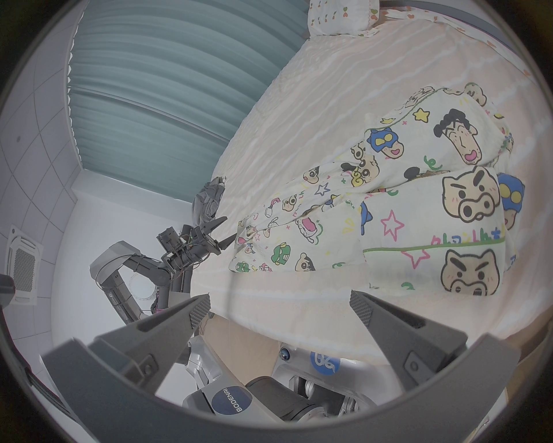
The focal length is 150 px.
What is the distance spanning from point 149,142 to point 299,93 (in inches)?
80.47

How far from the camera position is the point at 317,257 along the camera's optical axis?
8.18 inches

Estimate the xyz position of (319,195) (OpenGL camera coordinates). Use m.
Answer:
(0.068, 0.041, -0.224)

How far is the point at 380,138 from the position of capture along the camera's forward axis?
147 mm

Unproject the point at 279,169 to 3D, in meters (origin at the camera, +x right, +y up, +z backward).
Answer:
(0.010, 0.139, -0.387)

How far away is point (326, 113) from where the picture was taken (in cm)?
29.0

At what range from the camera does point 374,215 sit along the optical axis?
13.7 centimetres

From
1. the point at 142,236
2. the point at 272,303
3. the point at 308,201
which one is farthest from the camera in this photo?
the point at 142,236

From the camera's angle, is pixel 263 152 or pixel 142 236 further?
pixel 142 236

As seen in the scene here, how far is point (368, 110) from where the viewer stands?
0.20m

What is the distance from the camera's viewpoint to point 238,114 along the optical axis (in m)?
1.34

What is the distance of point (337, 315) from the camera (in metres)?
0.17

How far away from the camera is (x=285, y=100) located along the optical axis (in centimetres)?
50.2

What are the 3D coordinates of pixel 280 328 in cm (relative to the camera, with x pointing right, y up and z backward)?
(0.8, -20.5, -24.8)

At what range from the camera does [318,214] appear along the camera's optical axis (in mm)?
226

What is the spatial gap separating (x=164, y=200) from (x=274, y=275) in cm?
293.0

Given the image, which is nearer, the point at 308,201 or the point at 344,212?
the point at 344,212

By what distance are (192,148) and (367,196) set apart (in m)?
2.08

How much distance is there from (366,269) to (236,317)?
40.0 cm

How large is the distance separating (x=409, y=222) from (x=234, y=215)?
1.889 feet

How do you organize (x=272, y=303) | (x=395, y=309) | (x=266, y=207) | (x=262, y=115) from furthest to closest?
(x=262, y=115) > (x=266, y=207) > (x=272, y=303) > (x=395, y=309)

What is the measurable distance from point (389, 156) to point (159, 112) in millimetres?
2028

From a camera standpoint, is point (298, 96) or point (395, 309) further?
point (298, 96)
